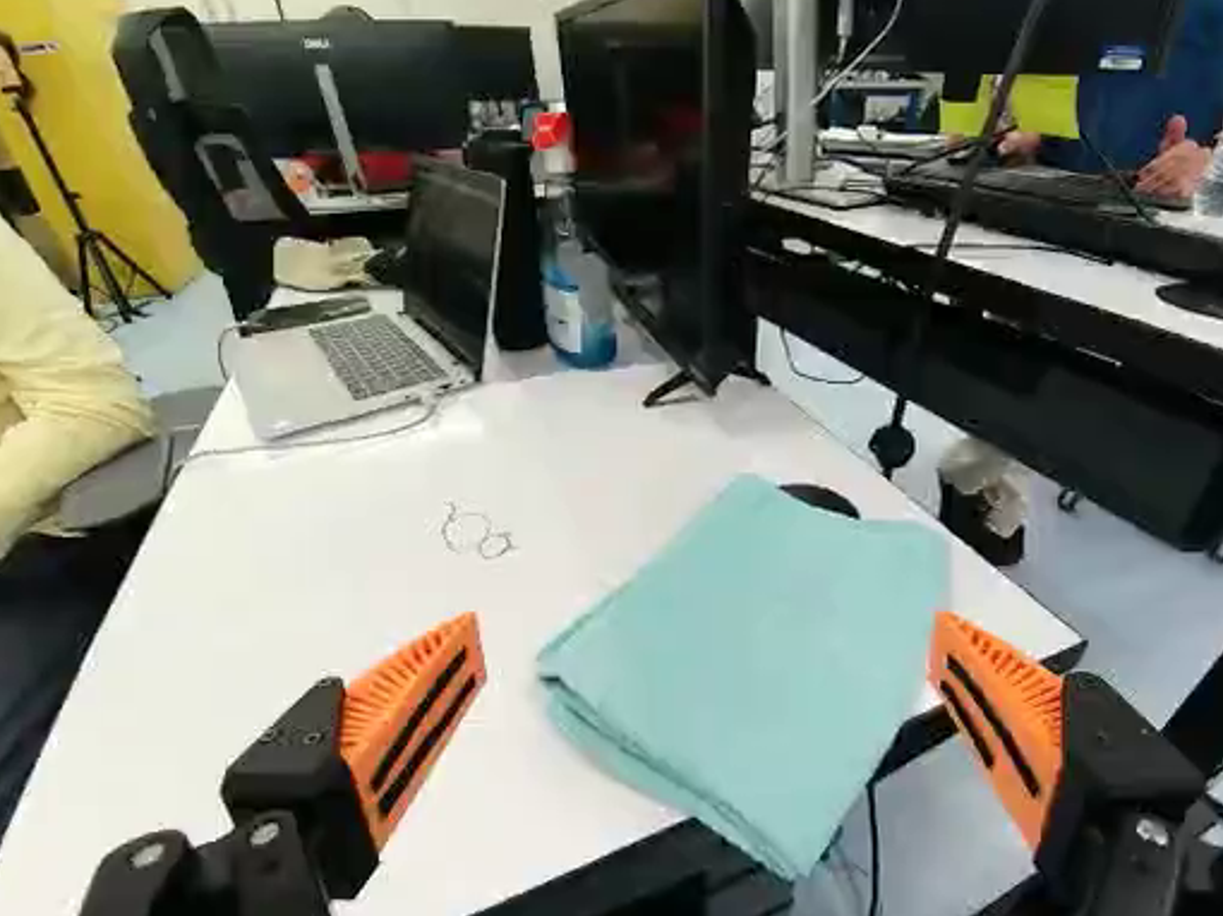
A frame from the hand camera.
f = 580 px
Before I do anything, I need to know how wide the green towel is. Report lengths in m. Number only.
0.186
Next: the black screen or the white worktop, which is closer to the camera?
white worktop
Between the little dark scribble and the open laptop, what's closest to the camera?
little dark scribble
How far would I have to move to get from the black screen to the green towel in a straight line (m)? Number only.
0.466
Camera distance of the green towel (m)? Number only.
0.343
